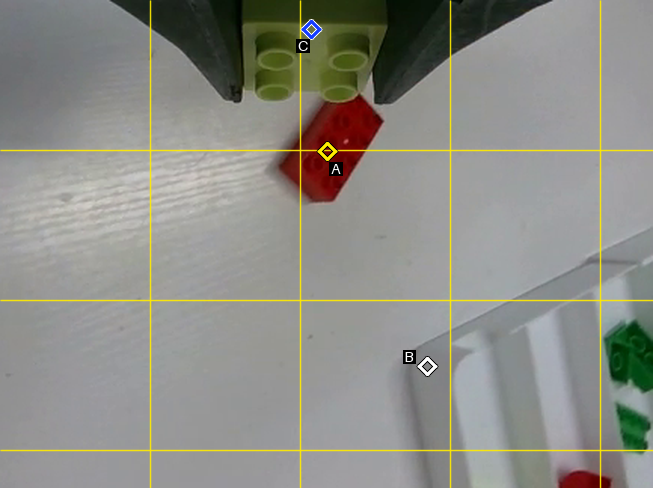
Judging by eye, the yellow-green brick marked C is 126 mm from the camera.
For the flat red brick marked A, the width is 35 mm.
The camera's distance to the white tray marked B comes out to 366 mm.
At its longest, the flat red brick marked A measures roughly 66 mm.
